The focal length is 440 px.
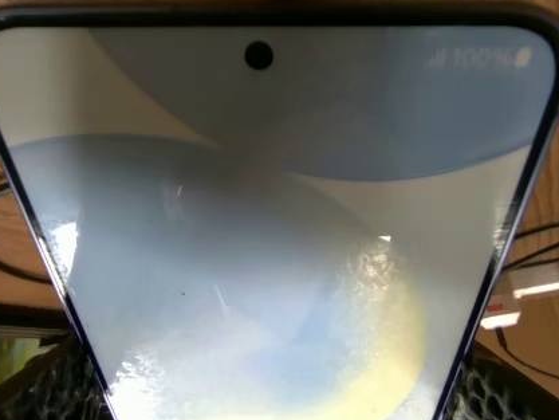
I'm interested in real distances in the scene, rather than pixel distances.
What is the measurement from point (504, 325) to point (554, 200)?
288mm

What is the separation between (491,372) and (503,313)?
492 millimetres

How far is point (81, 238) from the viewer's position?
72 mm

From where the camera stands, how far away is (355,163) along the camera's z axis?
0.06 meters

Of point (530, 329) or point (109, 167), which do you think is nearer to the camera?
point (109, 167)

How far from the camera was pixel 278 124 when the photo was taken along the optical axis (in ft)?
0.20

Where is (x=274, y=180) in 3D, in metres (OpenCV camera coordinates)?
(-0.001, -0.004, 0.065)

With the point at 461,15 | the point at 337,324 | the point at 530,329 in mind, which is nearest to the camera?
the point at 461,15

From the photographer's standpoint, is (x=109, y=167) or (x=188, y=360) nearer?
(x=109, y=167)

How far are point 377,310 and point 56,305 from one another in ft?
1.39

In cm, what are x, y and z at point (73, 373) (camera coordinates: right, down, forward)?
(-3.7, 3.0, 7.9)

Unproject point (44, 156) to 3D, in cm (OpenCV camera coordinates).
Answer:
(-3.4, -0.8, 6.4)

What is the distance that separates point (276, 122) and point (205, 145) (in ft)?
0.04

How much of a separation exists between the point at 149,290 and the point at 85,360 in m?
0.02

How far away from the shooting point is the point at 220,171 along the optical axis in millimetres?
64

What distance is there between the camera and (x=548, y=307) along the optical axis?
86.2 centimetres

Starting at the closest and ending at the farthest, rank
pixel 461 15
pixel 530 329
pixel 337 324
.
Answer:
pixel 461 15 < pixel 337 324 < pixel 530 329

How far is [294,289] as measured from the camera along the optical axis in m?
0.08

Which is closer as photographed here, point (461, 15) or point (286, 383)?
point (461, 15)

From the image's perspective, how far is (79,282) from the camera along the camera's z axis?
0.08 meters

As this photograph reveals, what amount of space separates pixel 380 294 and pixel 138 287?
0.140 ft

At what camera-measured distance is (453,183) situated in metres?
0.06

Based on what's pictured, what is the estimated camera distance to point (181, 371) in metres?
0.09
